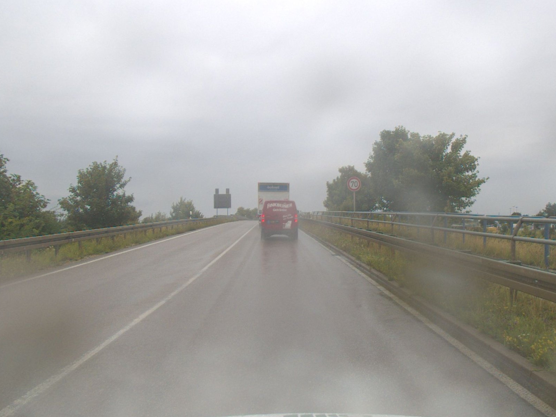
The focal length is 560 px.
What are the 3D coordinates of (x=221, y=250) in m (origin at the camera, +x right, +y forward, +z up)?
(-2.06, 20.60, -1.45)

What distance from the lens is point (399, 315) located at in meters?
7.95

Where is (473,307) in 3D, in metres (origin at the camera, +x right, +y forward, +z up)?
(2.66, 7.56, -1.28)

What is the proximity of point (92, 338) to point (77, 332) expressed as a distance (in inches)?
19.6

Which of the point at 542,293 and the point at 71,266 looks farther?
the point at 71,266

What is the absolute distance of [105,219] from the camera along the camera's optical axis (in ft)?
118

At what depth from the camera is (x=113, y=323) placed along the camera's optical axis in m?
7.50

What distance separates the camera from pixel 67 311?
8.46 meters

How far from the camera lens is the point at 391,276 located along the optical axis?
38.2 feet

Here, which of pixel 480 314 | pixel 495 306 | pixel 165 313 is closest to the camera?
pixel 480 314

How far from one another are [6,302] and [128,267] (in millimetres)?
5359

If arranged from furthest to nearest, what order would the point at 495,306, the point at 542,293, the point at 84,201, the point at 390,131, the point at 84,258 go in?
the point at 390,131
the point at 84,201
the point at 84,258
the point at 495,306
the point at 542,293

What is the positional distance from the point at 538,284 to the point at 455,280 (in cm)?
395

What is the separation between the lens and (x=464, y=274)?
1039cm

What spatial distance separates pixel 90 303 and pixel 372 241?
457 inches

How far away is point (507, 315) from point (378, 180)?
115 feet

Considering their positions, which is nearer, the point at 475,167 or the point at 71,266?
the point at 71,266

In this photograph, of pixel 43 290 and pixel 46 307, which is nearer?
pixel 46 307

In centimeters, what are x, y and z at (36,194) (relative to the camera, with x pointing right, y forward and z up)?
(-901, 2137, 49)

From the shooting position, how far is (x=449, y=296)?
28.2 feet

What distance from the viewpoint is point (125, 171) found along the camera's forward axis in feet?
125

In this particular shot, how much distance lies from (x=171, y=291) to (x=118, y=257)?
24.9ft

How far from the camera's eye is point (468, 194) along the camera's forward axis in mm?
31241
